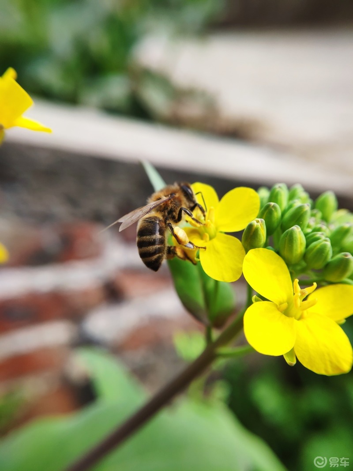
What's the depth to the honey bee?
I'd estimate 80 mm.
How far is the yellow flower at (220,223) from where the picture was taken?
Its depth is about 68 mm.
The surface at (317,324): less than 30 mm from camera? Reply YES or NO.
NO
